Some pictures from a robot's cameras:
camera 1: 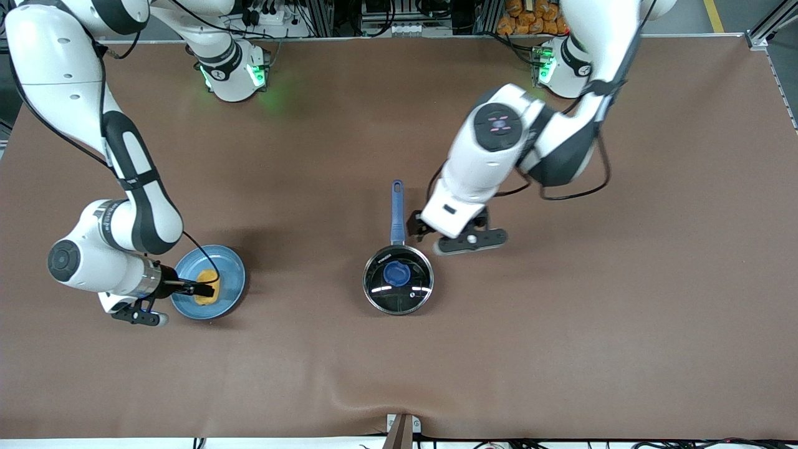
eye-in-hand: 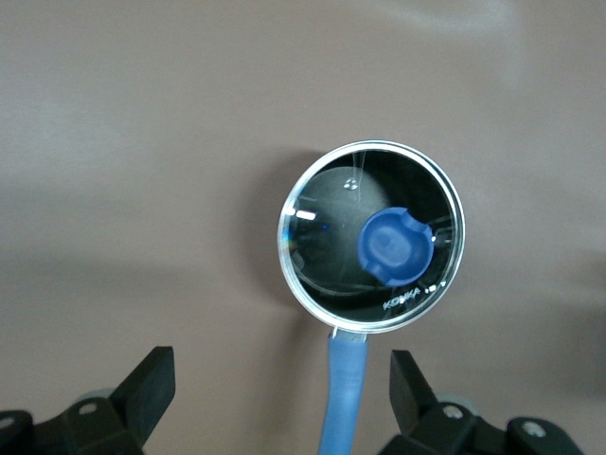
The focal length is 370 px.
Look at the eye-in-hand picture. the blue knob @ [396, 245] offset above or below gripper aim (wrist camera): up by 4 centimeters
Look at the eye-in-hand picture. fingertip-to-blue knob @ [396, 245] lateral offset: right by 8 centimeters
